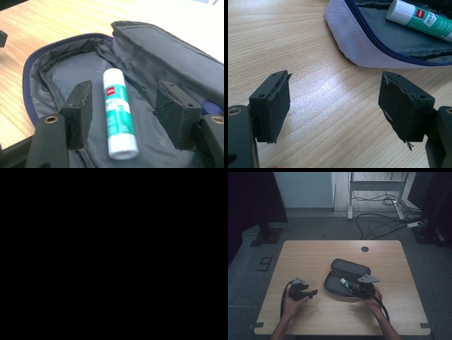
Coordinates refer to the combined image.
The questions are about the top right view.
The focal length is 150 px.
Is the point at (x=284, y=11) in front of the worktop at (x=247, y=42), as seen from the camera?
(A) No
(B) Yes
A
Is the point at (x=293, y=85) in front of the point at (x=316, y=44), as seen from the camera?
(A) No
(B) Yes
B
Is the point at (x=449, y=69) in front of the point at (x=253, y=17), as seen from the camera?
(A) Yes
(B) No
B
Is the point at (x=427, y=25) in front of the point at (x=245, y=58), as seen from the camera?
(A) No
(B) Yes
A
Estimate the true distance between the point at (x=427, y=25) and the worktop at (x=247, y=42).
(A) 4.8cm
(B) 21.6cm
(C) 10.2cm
B
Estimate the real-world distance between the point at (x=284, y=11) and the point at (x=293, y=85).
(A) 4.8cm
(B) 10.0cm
B
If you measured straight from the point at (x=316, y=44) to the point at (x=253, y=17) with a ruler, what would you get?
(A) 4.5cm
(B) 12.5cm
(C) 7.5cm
C
